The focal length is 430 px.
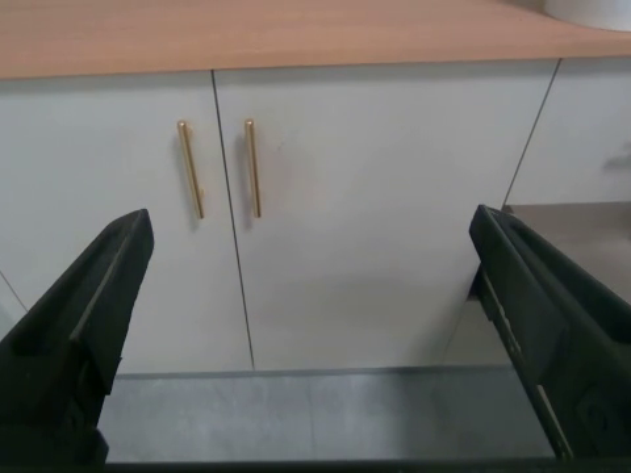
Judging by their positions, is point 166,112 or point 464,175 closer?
point 166,112

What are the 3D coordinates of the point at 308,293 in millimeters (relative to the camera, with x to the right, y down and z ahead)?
(-14, 98, 738)

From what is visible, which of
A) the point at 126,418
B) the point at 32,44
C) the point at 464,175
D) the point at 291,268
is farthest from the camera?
the point at 126,418

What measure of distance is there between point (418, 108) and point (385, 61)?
3.14 inches

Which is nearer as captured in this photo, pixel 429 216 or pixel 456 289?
pixel 429 216

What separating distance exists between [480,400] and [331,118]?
0.772m

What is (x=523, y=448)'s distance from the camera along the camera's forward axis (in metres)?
0.911

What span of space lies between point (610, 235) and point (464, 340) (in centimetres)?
33.4

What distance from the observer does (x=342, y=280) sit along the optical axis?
28.40 inches

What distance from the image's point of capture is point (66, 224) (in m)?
0.590

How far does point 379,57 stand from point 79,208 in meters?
0.440

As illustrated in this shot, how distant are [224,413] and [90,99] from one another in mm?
710

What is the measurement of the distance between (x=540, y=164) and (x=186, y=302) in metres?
0.582

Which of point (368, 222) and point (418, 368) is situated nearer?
point (368, 222)

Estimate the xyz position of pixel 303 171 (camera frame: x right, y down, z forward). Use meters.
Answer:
(-0.018, -0.086, 0.566)

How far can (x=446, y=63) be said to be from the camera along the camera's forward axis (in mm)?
482

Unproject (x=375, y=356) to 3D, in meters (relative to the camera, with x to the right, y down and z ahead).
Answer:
(0.122, 0.250, 0.897)

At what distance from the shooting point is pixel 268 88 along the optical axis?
0.483 meters

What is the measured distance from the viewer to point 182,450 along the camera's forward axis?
862 millimetres

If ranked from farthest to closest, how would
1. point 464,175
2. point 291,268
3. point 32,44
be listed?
point 291,268, point 464,175, point 32,44

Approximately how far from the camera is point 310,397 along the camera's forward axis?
0.957m

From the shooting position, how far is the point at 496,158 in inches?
22.90

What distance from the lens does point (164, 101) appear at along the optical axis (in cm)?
48.2
